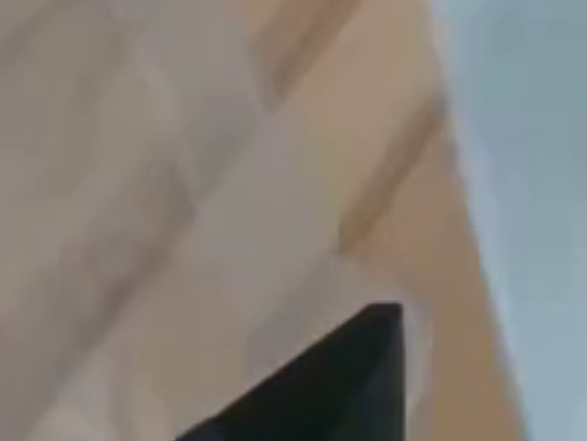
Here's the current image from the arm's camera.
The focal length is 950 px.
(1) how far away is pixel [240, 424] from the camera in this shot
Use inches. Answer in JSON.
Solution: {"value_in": 3.0}
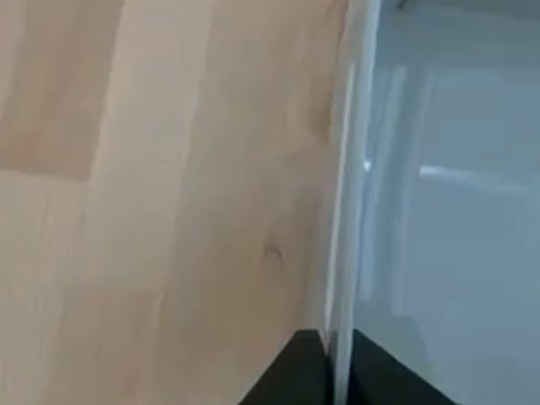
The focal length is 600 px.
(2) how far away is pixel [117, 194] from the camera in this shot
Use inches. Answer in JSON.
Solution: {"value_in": 11.8}
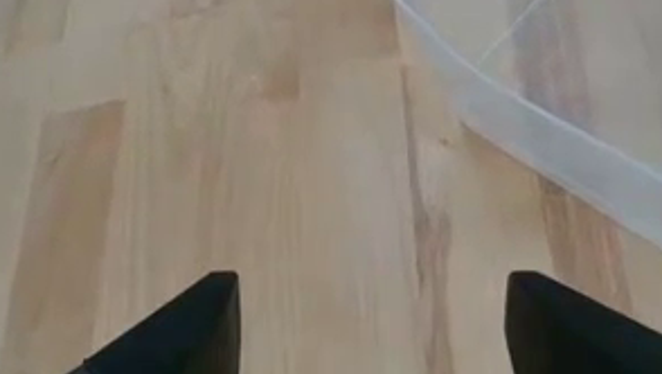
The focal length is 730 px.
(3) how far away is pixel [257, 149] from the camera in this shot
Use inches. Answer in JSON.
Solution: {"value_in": 12.8}
